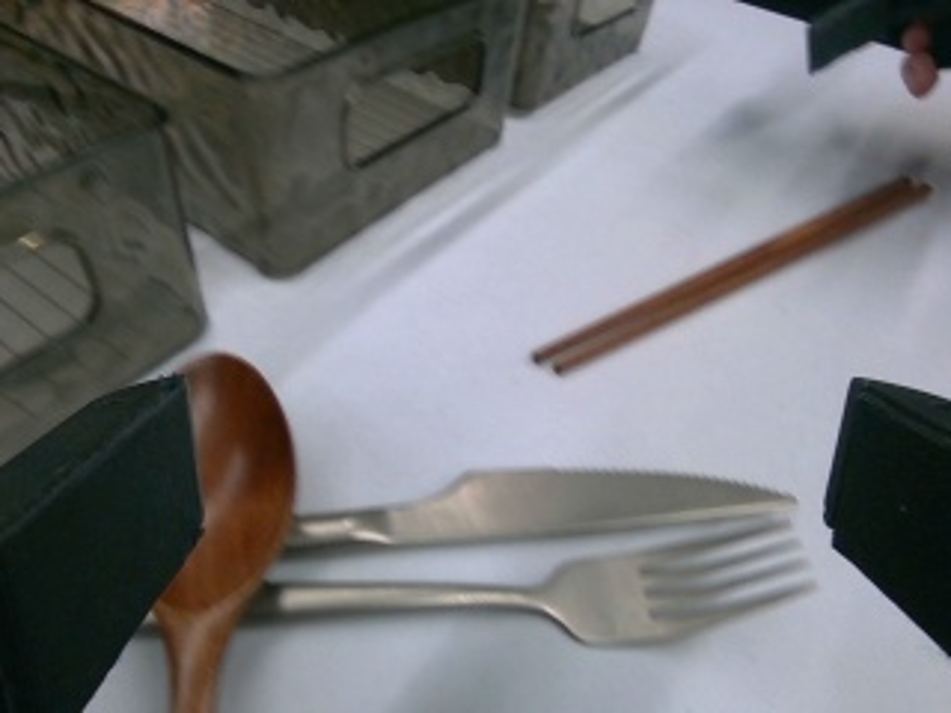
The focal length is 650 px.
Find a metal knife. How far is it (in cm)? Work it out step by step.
Position in the image: (521, 503)
Edges: (537, 469), (541, 532)
Size in pixels = sqrt((541 - 537)**2 + (532 - 469)**2) = 63 px
Actual size ~ 1.8 cm
Distance from the camera = focal length * actual size / size in pixels = 650 * 1.8 / 63 = 18.6 cm
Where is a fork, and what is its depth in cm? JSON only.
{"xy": [640, 598], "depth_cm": 16.9}
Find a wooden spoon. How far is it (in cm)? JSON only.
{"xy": [248, 461], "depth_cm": 16.5}
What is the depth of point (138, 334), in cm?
18.9
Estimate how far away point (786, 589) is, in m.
0.178
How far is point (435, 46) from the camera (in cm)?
23.5
